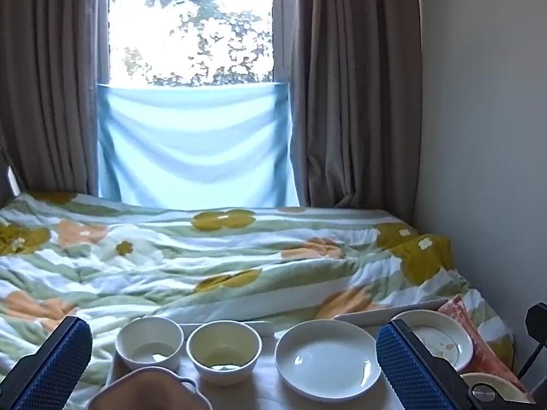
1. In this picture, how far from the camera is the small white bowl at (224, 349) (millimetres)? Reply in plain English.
In camera coordinates, the small white bowl at (224, 349) has a depth of 535 mm.
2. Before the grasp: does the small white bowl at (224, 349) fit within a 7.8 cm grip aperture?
Nope
